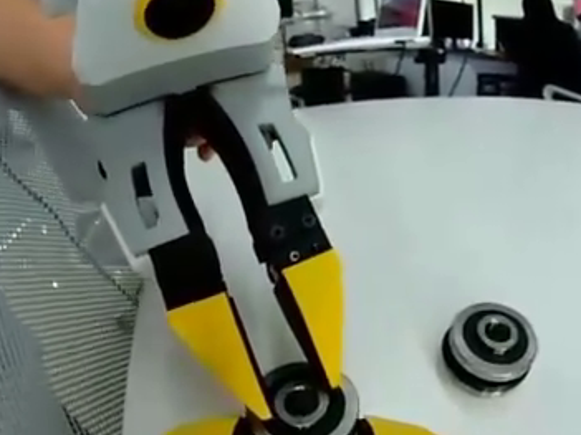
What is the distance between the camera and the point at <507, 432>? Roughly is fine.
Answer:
4 inches
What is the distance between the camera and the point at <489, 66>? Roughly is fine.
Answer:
67 inches
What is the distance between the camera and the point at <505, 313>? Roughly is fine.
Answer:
5 inches
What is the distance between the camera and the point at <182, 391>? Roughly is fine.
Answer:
5 inches
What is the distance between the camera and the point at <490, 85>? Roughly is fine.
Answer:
69 inches
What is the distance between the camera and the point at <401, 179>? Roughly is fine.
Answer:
12 inches
